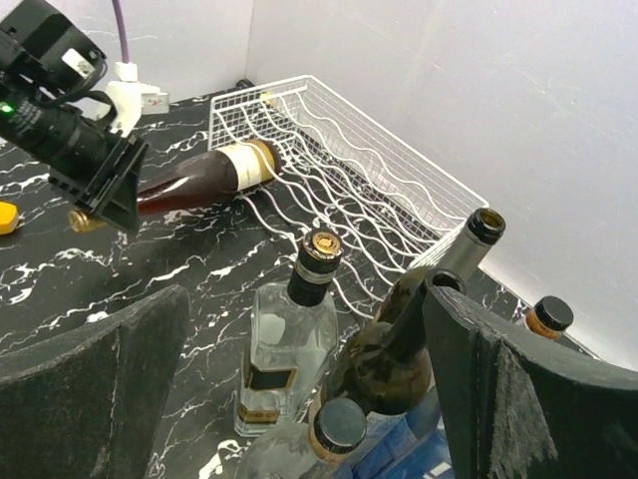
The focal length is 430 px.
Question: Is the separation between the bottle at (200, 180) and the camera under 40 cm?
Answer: no

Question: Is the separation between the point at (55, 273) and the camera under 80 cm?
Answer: yes

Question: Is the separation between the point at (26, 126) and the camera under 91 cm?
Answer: yes

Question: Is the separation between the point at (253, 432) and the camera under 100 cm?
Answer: yes

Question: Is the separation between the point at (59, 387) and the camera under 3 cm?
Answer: no

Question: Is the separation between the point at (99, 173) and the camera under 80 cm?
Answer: yes

